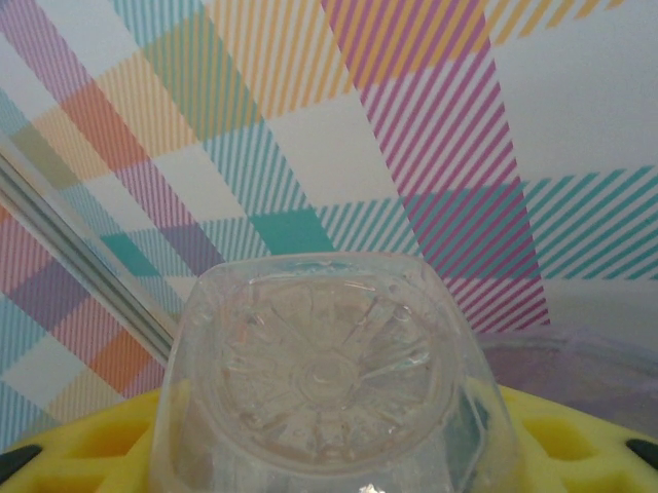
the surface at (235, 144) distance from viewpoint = 36 centimetres
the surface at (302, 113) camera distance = 30 centimetres
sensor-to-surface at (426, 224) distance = 32 centimetres
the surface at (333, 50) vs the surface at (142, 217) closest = the surface at (333, 50)
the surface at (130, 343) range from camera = 76 centimetres
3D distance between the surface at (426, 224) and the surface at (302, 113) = 13 centimetres
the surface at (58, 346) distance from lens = 66 centimetres
